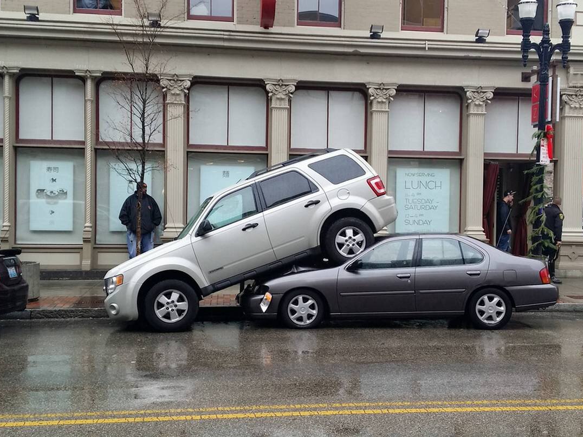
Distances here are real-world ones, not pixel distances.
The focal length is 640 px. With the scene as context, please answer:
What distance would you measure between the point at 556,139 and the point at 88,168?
1141 cm

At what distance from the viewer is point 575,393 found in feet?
20.3

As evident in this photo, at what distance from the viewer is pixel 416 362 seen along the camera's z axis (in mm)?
7482

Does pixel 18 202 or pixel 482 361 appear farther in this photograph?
pixel 18 202

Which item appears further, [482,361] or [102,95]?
[102,95]

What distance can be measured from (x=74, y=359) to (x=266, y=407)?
124 inches

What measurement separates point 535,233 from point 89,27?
10.6m

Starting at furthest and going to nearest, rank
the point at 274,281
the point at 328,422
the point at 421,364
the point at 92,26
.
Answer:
the point at 92,26 → the point at 274,281 → the point at 421,364 → the point at 328,422

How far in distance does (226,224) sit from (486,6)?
991cm

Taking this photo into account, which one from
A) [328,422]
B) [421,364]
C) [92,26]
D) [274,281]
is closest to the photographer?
[328,422]

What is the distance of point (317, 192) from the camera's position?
975 centimetres

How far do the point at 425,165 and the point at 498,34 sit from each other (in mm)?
3680

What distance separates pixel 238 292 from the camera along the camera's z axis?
1346 cm

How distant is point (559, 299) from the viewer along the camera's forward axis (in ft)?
38.7

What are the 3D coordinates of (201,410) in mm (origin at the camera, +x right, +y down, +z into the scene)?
(-793, 1702, 5692)

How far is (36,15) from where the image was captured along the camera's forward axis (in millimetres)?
14295

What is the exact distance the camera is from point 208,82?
15172 millimetres

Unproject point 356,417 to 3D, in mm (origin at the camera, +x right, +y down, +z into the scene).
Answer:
(558, 1705, 5475)

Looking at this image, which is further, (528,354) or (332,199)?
(332,199)

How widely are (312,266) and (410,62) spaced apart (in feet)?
25.0

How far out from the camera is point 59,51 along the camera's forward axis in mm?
14569

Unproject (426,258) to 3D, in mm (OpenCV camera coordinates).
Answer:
(2006, 589, 9519)

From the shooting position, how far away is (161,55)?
48.5 feet
